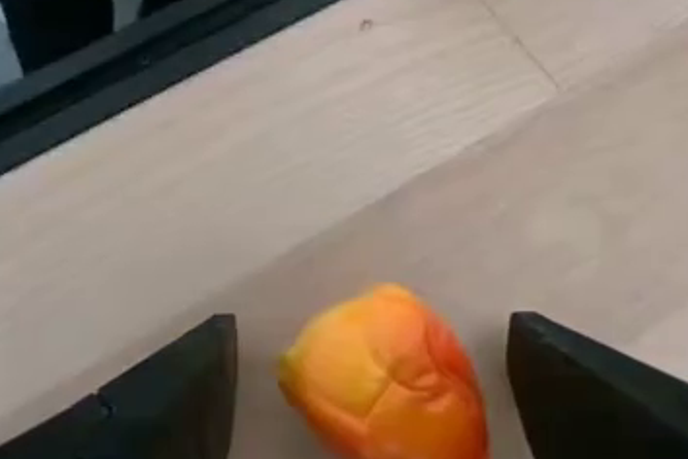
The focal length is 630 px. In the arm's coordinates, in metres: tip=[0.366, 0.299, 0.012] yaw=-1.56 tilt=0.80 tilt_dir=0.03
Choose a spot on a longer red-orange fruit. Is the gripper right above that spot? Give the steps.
Longer red-orange fruit: at (378, 374)
Spot straight below the gripper: (370, 338)
Gap right in the picture ~ -0.001 m
Gap up in the picture ~ -0.011 m
Picture right, in the arm's axes = (cos(yaw), sin(yaw)) = (cos(-1.56), sin(-1.56)) = (0.011, -1.000)
Picture up, in the arm's axes = (-sin(yaw), cos(yaw)) = (1.000, 0.011)
Move = gap right * picture right + gap up * picture up = -0.001 * (0.011, -1.000) + (-0.011) * (1.000, 0.011) = (-0.011, 0.001) m
Target = tip + move = (0.366, 0.299) + (-0.011, 0.001) = (0.355, 0.300) m
Length of the move = sqrt((-0.011)**2 + 0.001**2) = 0.011 m
Lined up (within 0.02 m)? 0.011 < 0.02, so yes
